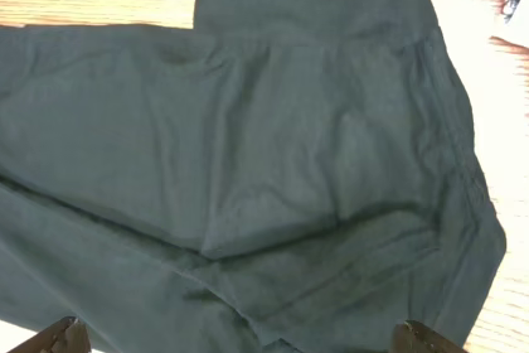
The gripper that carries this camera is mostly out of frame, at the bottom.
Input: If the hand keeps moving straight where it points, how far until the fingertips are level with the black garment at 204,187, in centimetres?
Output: about 25.2 cm
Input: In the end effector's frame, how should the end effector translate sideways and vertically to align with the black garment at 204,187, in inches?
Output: 1.2 in left; 2.9 in down
